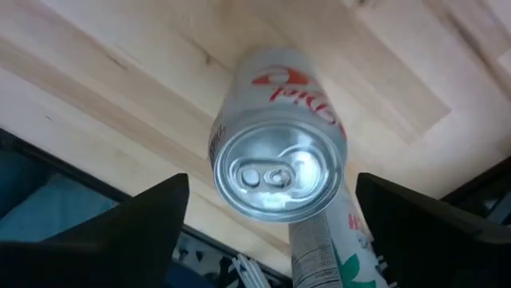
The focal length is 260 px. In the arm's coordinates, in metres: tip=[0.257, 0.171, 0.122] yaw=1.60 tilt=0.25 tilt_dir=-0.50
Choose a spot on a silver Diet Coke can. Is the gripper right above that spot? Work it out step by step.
Silver Diet Coke can: at (278, 148)
Going straight down, the gripper lands at: (279, 185)
Error right in the picture ≈ -0.002 m
Error up in the picture ≈ 0.016 m
Picture right, in the arm's axes = (cos(yaw), sin(yaw)) = (cos(1.60), sin(1.60)) = (-0.029, 1.000)
Picture up, in the arm's axes = (-sin(yaw), cos(yaw)) = (-1.000, -0.029)
Move = error right * picture right + error up * picture up = -0.002 * (-0.029, 1.000) + 0.016 * (-1.000, -0.029) = (-0.016, -0.002) m
New position = tip + move = (0.257, 0.171) + (-0.016, -0.002) = (0.241, 0.169) m
Length of the move = sqrt((-0.016)^2 + (-0.002)^2) = 0.016 m
Lined up (within 0.02 m)? 0.016 < 0.02, so yes
